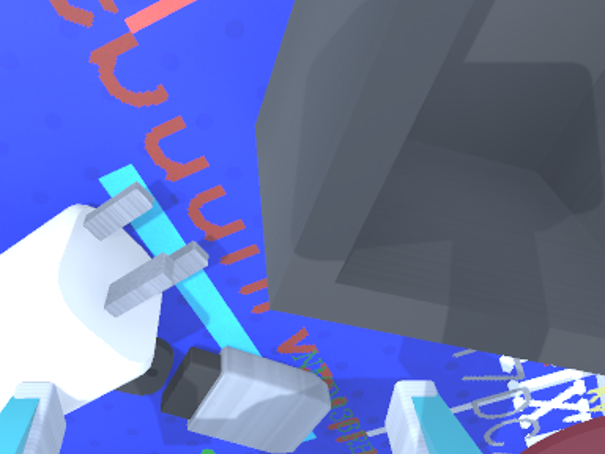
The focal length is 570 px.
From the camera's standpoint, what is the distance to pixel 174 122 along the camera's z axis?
0.137 metres

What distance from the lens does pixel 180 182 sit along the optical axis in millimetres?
147

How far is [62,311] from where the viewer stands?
0.377 ft

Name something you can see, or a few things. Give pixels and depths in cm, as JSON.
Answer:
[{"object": "plug", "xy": [63, 308], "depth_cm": 11.5}, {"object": "bin", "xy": [527, 117], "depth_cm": 14.4}]

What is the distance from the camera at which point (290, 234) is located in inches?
3.38

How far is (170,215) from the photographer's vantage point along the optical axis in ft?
0.501

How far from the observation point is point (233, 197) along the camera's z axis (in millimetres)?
152

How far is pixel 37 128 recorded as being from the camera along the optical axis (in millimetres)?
134

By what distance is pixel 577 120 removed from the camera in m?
0.144
